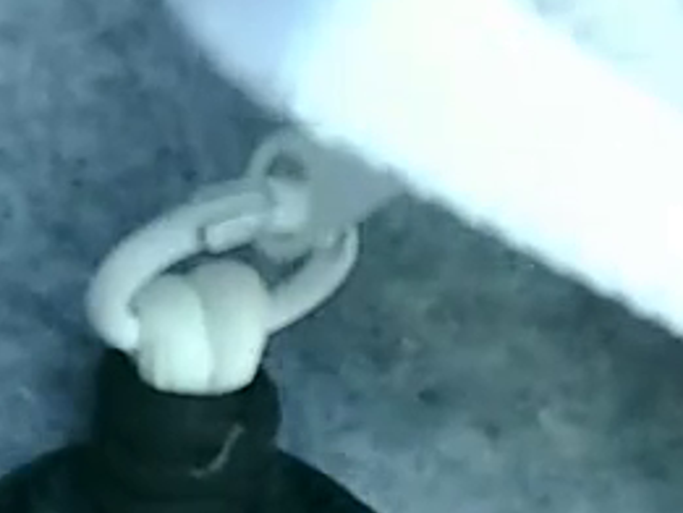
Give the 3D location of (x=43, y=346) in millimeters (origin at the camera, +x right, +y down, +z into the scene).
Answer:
(-30, 9, 118)

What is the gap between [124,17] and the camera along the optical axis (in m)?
0.108

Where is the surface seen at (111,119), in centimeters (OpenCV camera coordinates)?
(-2.2, -1.3, 11.1)

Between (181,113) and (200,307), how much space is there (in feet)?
0.063

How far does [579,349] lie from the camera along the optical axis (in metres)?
0.122

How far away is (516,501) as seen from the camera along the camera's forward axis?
0.417 feet

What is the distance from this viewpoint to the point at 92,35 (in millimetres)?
108

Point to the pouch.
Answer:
(590, 132)

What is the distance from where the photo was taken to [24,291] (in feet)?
0.380

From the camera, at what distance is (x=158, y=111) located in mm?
111

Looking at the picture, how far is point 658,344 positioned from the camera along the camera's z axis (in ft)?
0.400

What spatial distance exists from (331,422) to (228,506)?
0.017m

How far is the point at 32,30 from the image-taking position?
10.8cm

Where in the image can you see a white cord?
(205, 307)

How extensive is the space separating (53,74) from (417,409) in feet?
0.164
